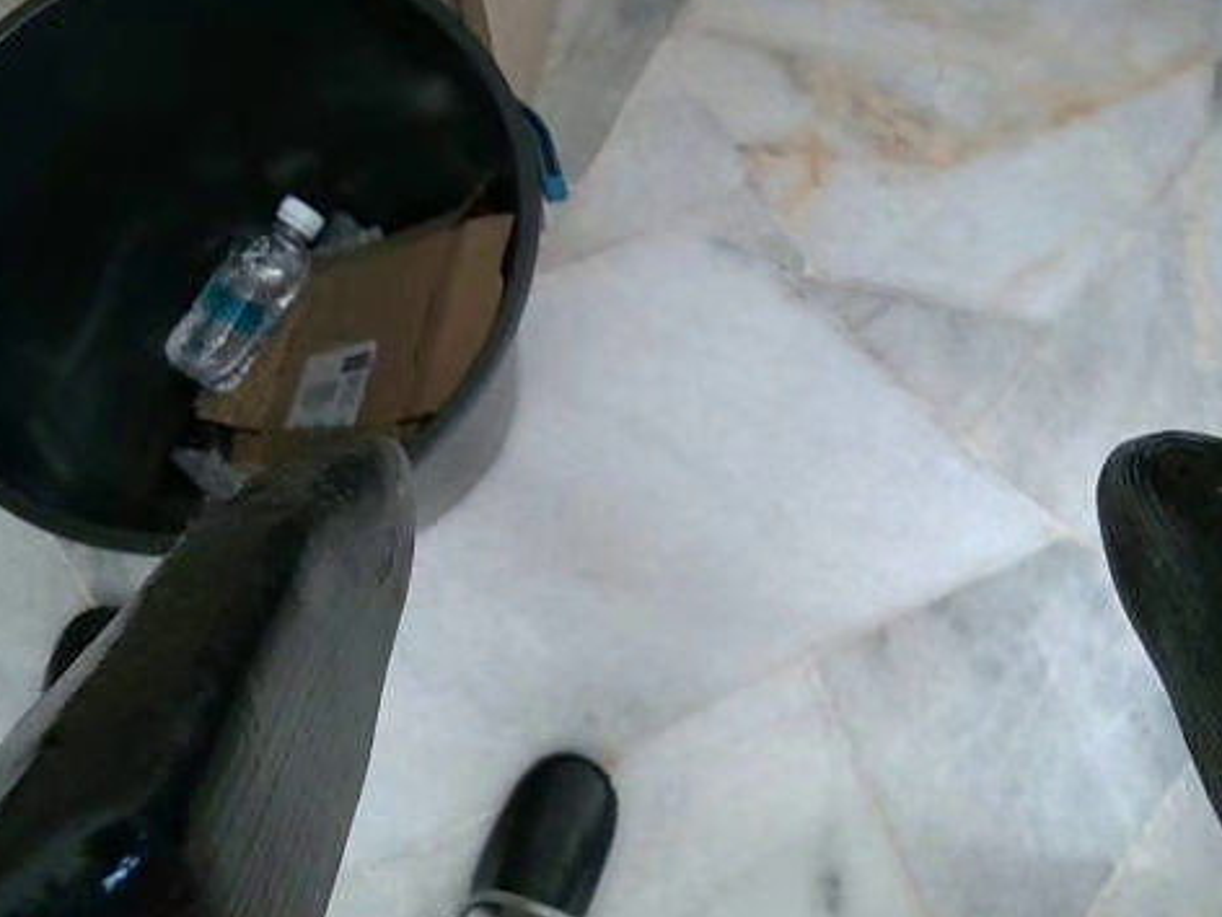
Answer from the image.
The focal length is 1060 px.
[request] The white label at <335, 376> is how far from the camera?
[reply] 0.591 m.
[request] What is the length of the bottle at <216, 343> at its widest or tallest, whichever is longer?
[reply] 0.131 m.
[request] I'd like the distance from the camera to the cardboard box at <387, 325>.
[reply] 0.567 m.
